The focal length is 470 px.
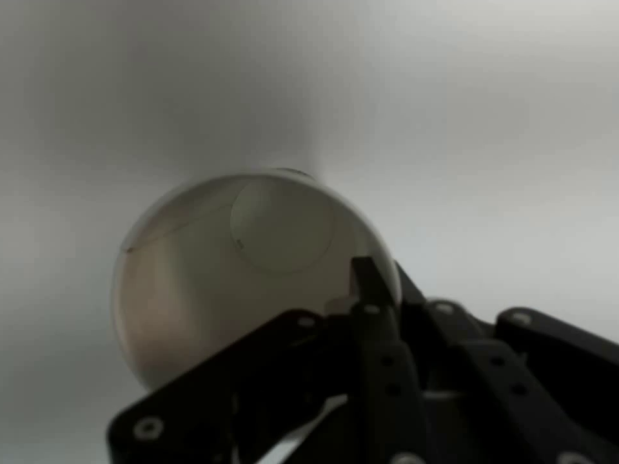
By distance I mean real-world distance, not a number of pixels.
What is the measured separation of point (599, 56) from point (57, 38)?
27.0 centimetres

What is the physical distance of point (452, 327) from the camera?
12.0 centimetres

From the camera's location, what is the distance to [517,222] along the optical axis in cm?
27.1

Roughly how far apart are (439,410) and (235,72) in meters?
0.187

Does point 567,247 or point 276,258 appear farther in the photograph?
point 567,247

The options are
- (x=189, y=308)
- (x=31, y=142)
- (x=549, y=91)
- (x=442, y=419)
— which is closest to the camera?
(x=442, y=419)

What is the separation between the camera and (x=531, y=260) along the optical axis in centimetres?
27.8

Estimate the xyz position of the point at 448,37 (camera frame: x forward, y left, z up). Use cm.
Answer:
(24.0, -6.9, 9.7)

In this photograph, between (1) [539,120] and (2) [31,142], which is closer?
(2) [31,142]

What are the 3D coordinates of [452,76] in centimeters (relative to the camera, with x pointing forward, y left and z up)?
(24.5, -7.3, 8.0)

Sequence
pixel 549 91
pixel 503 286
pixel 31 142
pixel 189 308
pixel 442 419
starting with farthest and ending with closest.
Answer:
pixel 503 286, pixel 549 91, pixel 31 142, pixel 189 308, pixel 442 419

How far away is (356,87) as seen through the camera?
239mm

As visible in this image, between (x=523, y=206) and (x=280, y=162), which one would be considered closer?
(x=280, y=162)

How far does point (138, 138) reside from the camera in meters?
0.231

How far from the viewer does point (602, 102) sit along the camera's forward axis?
0.852 feet

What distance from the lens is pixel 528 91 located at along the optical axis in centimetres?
25.3

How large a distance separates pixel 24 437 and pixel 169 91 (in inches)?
8.25

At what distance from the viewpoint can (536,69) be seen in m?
0.250

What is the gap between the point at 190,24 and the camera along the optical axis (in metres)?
0.221

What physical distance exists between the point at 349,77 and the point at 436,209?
8.6 cm

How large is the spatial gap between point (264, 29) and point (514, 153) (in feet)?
0.483

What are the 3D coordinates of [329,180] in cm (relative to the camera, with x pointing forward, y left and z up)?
(24.9, -1.0, 2.7)

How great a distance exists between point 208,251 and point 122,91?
8.8 centimetres
